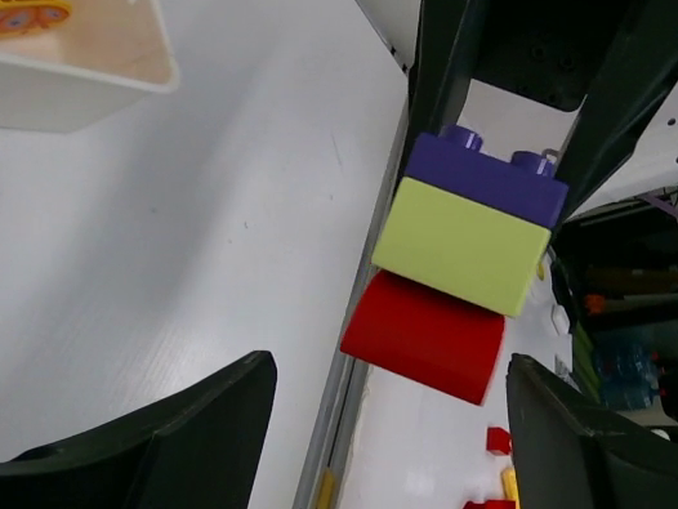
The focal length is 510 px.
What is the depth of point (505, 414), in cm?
74.1
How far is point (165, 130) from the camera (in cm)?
36.0
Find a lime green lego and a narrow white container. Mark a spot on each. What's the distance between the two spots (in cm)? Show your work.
Lime green lego: at (474, 253), depth ≈ 11.3 cm
Narrow white container: at (59, 79), depth ≈ 22.5 cm
Difference in the image plane ≈ 19.3 cm
Depth difference = 22.5 − 11.3 = 11.2 cm
Straight-line distance = √(difference in the image plane² + depth difference²) = √(19.3² + 11.2²) = 22.3 cm
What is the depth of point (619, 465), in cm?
6.9
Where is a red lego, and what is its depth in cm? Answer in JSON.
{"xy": [498, 441], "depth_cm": 68.0}
